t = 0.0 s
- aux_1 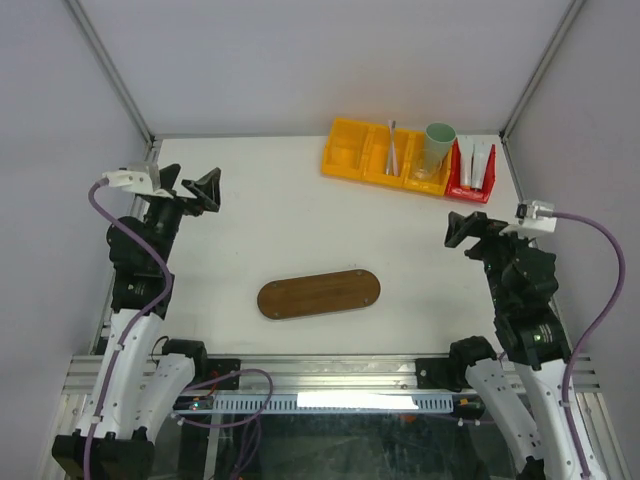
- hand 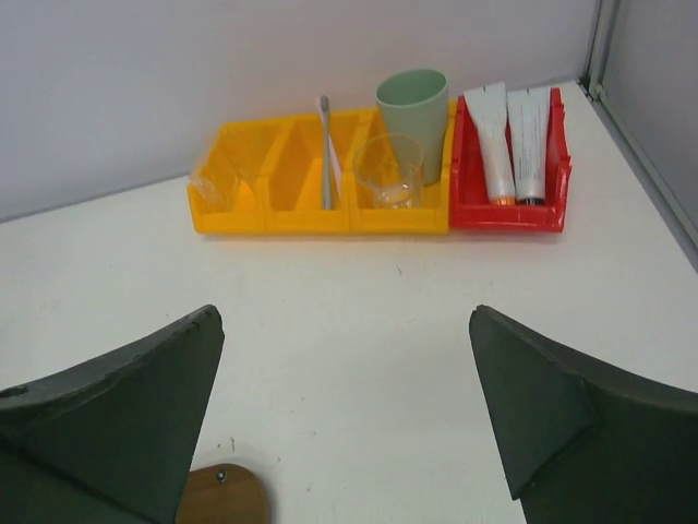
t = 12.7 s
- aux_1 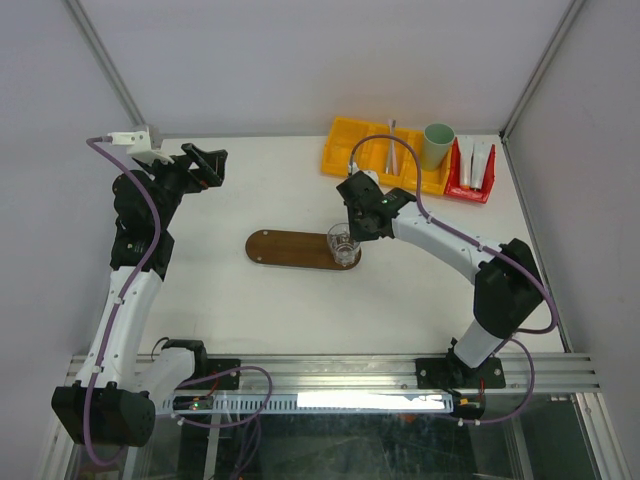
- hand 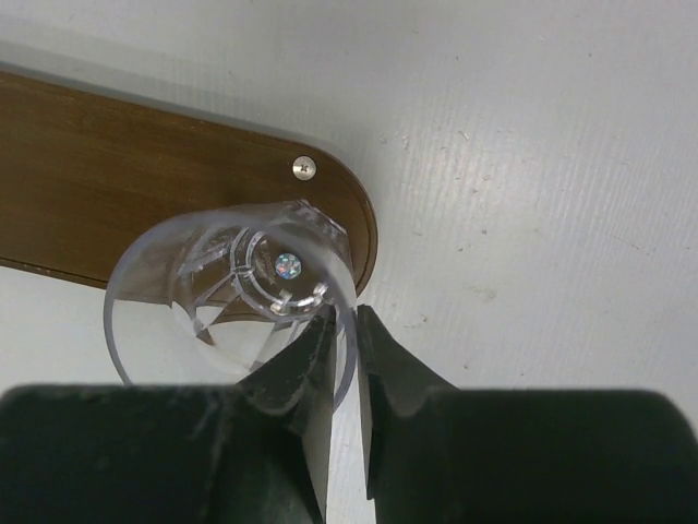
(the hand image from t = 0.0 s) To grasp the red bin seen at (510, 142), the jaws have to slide right.
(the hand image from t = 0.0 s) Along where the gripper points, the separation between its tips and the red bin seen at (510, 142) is 36 centimetres.
